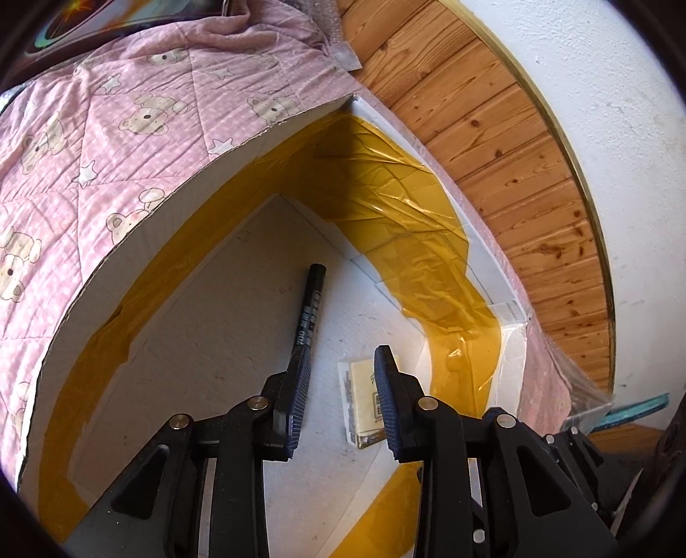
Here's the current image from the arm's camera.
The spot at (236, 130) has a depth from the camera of 20.7 cm.
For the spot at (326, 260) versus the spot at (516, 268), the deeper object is the spot at (516, 268).
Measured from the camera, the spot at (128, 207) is 14.5 cm away.
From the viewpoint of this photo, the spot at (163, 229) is 7.4 cm away.
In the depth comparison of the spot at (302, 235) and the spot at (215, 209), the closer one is the spot at (215, 209).
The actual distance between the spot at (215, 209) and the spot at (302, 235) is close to 11.5 cm.
